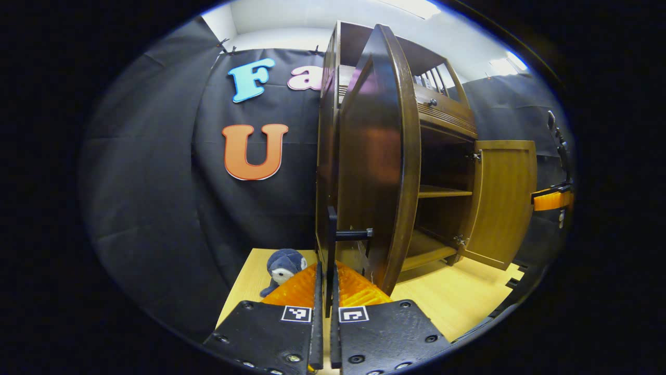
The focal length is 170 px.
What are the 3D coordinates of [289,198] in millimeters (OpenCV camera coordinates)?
(-183, 43, 739)

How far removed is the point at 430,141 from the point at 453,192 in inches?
9.69

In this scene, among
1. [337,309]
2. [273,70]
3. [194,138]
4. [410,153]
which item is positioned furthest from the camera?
[273,70]

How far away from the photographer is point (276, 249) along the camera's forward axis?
75.9cm

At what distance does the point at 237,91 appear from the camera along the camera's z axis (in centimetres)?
59.4

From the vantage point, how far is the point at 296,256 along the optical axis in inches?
13.04

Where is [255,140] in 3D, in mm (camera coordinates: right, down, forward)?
(-337, -254, 668)

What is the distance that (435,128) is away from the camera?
0.359 metres

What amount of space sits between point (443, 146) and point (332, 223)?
710 mm

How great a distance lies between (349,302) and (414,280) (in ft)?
1.788

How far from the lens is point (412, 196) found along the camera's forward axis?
0.086 metres

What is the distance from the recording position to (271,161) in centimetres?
69.6

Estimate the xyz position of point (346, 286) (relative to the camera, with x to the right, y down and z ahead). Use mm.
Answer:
(11, 71, 91)

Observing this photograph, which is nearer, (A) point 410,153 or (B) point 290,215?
(A) point 410,153

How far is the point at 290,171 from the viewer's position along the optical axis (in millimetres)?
726

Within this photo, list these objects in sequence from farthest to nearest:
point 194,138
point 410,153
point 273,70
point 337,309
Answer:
point 273,70 → point 194,138 → point 410,153 → point 337,309

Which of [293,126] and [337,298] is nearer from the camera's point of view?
[337,298]

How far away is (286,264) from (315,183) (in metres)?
0.501

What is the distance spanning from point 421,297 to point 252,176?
2.709 feet

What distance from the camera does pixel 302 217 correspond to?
76.7 centimetres

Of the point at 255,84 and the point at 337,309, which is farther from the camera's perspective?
the point at 255,84

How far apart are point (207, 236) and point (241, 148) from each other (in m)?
0.514

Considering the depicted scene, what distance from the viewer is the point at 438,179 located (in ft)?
2.039
